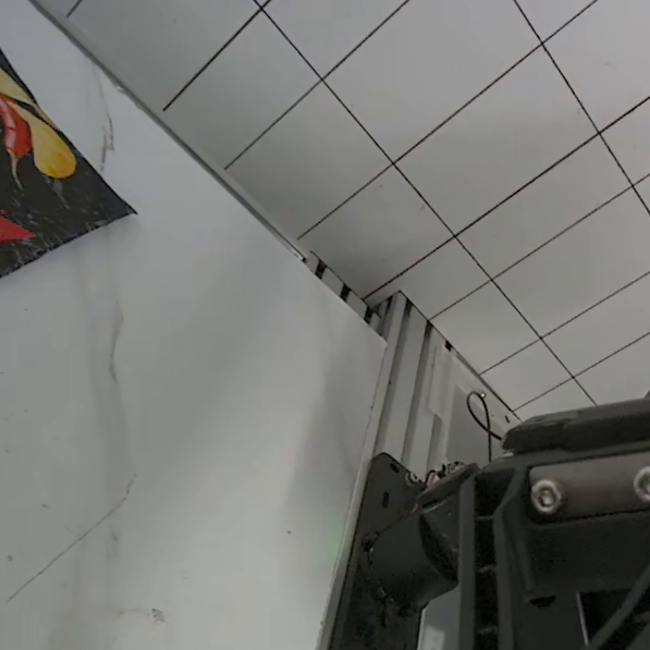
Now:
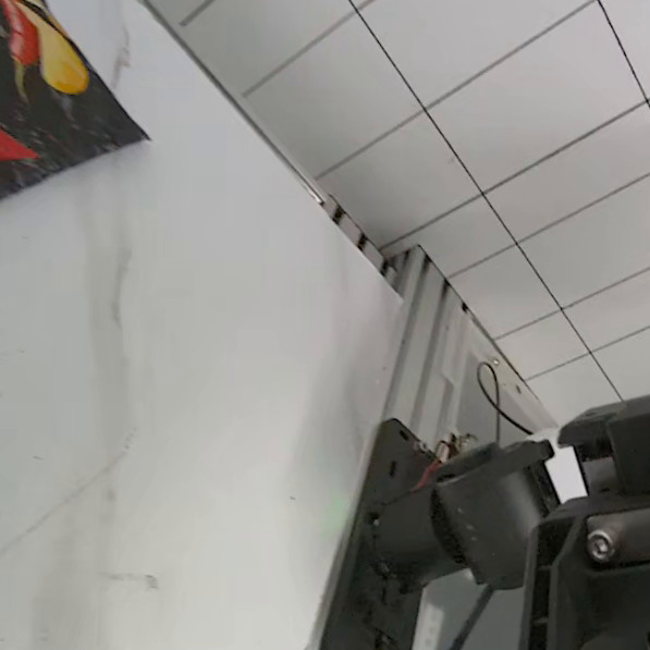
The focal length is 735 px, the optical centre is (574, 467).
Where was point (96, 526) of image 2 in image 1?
[102, 565]
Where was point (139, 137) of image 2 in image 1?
[127, 212]
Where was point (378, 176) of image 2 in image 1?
[355, 231]
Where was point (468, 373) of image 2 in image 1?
[456, 407]
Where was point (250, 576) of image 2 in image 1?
[252, 606]
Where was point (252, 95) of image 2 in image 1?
[232, 167]
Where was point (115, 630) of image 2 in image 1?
out of view
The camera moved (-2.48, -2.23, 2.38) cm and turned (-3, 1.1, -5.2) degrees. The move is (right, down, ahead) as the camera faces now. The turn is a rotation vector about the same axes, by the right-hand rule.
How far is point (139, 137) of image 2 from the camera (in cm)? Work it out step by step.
In image 1: (127, 212)
Lens distortion: small, but non-square pixels can throw off triangulation
Estimated depth ~ 43.5 cm
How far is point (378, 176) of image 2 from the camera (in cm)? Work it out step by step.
In image 1: (355, 231)
Lens distortion: small, but non-square pixels can throw off triangulation
Estimated depth ~ 65.0 cm
